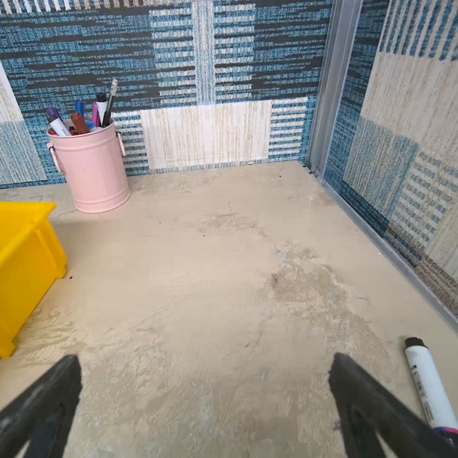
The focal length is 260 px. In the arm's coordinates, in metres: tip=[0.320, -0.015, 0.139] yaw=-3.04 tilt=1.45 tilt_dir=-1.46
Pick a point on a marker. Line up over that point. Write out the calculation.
Marker: at (430, 388)
Going straight down, the gripper lands: below the picture
Gap right in the picture ≈ 0.164 m
Gap up in the picture ≈ 0.045 m
Picture right, in the arm's axes = (cos(yaw), sin(yaw)) = (cos(-3.04), sin(-3.04)) = (-0.995, -0.101)
Picture up, in the arm's axes = (-sin(yaw), cos(yaw)) = (0.101, -0.995)
Move = gap right × picture right + gap up × picture up = 0.164 × (-0.995, -0.101) + 0.045 × (0.101, -0.995) = (-0.159, -0.061) m
Target = tip + move = (0.320, -0.015) + (-0.159, -0.061) = (0.161, -0.076) m
Distance to move = √((-0.159)² + (-0.061)²) = 0.170 m
Lined up already (within 0.02 m)? 0.170 ≥ 0.02, so no
